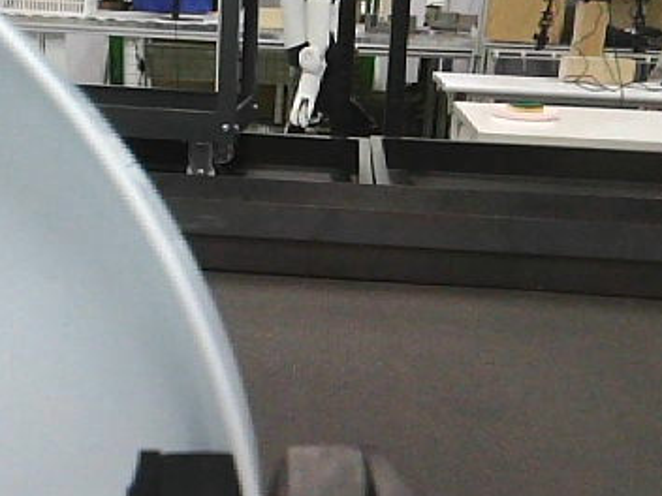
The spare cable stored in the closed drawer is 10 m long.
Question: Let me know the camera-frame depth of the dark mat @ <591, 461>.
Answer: 0.672 meters

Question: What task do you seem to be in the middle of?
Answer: Holding or moving a pale blue dish

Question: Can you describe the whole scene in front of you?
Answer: A large, pale blue, curved object fills the left side of the view, with dark gripper parts at the bottom edge. Beyond it is a dark grey surface bordered by a black frame. In the background are white tables, shelves and part of a white robot-like arm in what looks like a workshop or lab.

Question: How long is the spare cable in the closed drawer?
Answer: 10 m

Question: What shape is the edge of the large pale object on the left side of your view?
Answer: Its edge is a smooth, rounded curve.

